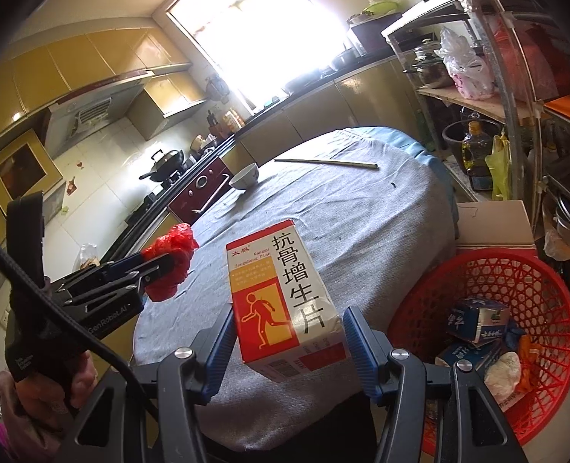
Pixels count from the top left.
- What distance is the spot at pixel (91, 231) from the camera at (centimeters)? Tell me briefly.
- The distance from the camera to the spot at pixel (91, 231) is 105.6 centimeters.
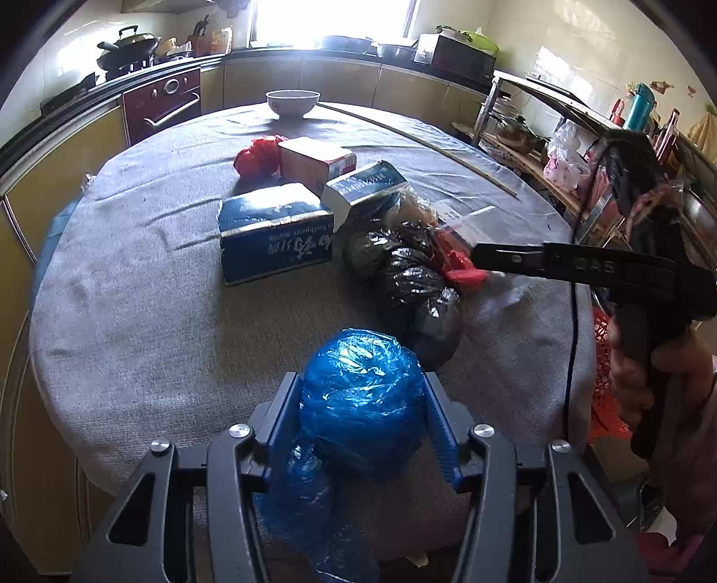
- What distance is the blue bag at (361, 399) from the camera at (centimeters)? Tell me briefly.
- The distance from the camera to the blue bag at (361, 399) is 10.2 centimeters.
